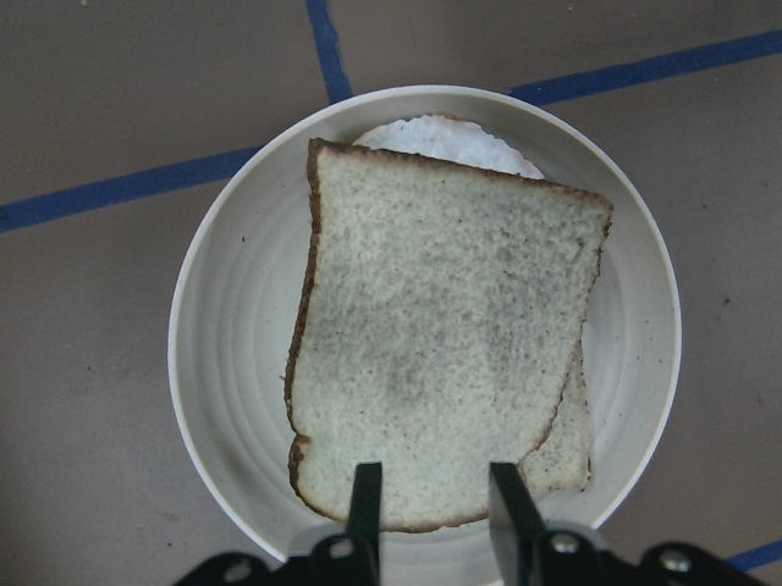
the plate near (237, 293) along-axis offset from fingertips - 65 mm
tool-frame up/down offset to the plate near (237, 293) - 51 mm up
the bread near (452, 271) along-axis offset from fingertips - 39 mm
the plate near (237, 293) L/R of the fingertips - Left
